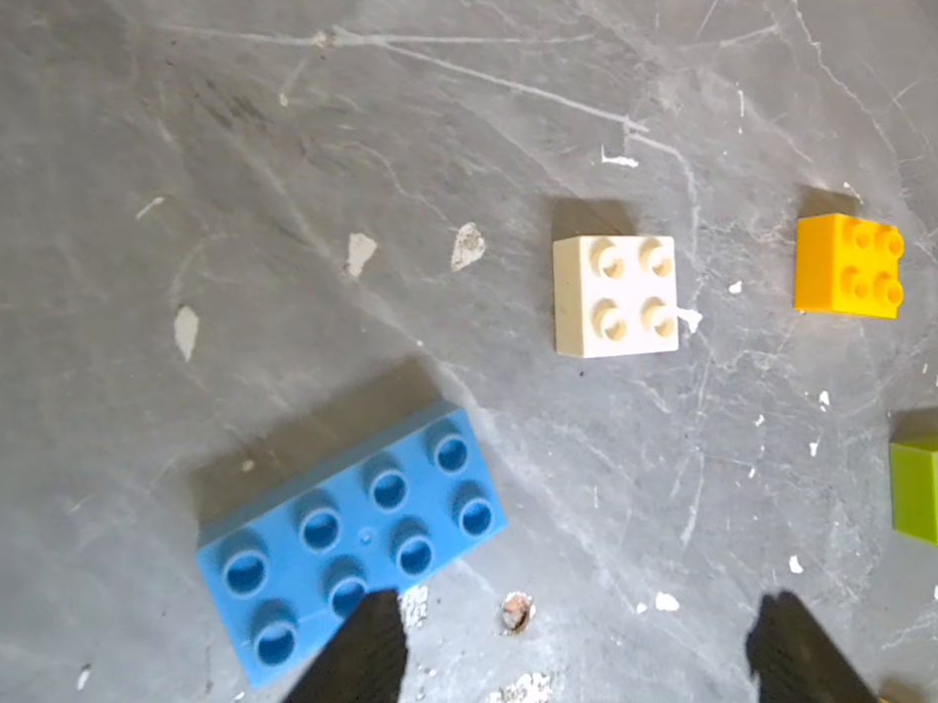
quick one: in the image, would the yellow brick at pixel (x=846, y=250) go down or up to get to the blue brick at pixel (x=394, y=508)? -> down
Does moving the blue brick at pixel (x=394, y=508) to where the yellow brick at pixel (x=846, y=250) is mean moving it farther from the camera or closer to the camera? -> farther
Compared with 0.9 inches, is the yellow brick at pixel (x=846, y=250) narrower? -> no
